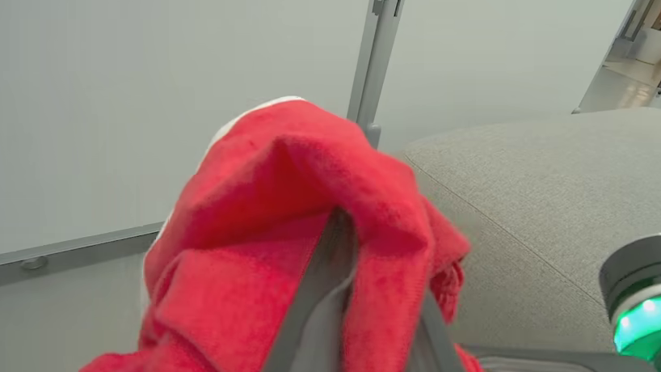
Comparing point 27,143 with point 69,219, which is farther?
point 69,219

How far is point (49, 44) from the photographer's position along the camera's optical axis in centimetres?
49.6

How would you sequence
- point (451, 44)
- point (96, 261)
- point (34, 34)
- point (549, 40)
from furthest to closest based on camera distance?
1. point (549, 40)
2. point (451, 44)
3. point (96, 261)
4. point (34, 34)

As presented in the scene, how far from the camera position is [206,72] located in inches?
24.43

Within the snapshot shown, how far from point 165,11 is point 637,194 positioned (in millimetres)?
680

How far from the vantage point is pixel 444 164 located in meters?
0.536

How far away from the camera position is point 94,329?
60.7 cm

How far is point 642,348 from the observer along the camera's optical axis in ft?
0.386

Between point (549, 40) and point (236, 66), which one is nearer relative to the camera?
point (236, 66)

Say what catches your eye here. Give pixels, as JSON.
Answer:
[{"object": "fabric", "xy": [253, 182]}]

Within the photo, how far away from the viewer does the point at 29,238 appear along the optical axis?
0.608 m

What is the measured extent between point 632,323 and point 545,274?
31.1 centimetres

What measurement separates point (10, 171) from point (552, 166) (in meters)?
0.745

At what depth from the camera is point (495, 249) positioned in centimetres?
44.1

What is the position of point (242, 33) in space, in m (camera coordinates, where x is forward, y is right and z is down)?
(0.618, -0.134, -0.235)

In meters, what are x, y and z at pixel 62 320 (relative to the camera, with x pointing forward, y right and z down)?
(0.610, -0.411, 0.207)

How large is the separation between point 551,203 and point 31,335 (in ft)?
2.440

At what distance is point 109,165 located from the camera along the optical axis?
616 millimetres
